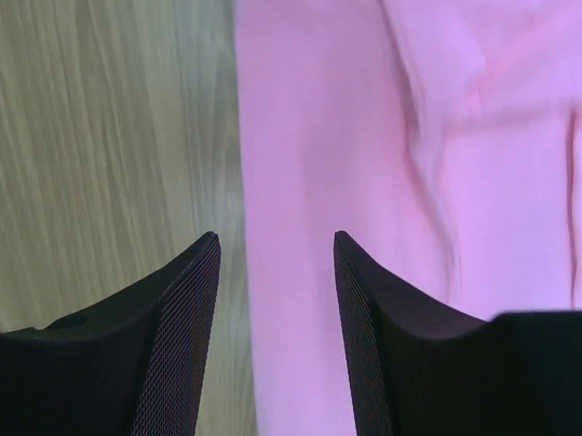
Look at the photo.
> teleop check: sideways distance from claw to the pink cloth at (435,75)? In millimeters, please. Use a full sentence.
Seen from the wrist camera, the pink cloth at (435,75) is offset from the fingertips by 79 mm to the right.
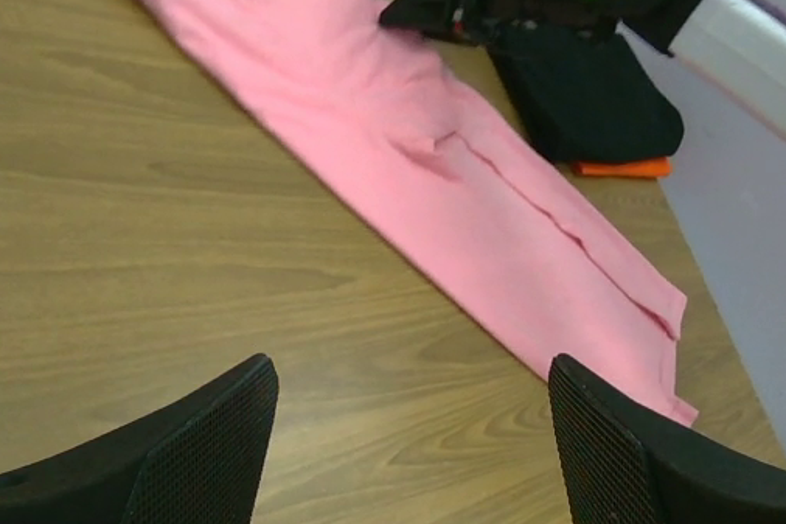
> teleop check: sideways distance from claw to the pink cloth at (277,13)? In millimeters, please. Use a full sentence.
Seen from the wrist camera, the pink cloth at (277,13) is offset from the fingertips by 124 mm to the left.
